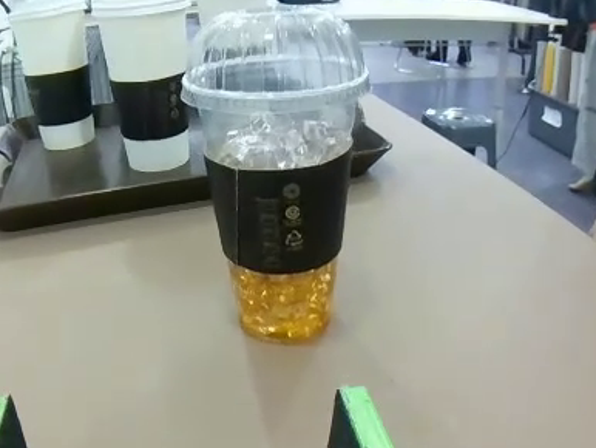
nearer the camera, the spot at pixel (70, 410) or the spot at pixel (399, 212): the spot at pixel (70, 410)
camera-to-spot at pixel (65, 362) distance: 0.29 metres
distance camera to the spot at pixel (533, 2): 3.86 metres
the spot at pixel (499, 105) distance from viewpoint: 2.32 metres
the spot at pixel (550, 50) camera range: 2.99 metres
